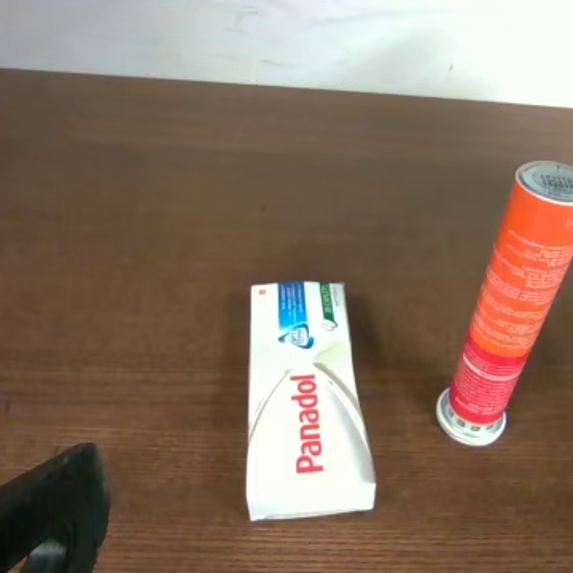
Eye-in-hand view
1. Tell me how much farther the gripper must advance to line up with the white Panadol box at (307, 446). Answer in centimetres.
9.0
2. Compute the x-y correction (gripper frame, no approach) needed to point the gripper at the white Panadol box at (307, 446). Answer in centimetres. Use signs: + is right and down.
-2.1, 7.9
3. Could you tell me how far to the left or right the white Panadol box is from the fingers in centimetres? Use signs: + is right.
-2.1
